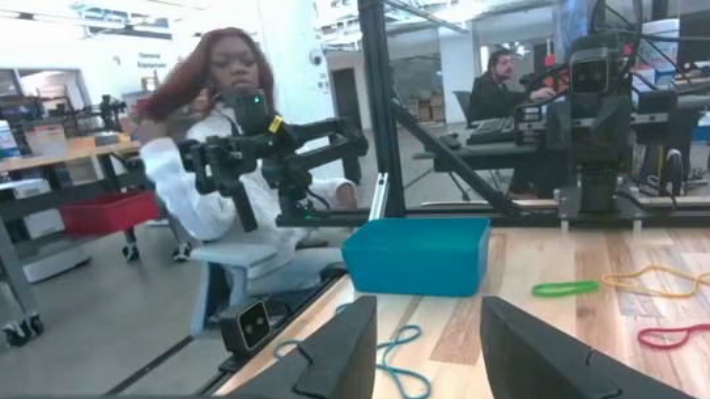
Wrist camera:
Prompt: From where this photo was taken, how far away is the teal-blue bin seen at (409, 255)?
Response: 20.7 inches

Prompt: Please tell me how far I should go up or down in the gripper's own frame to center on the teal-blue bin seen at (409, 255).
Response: down: 5.9 inches

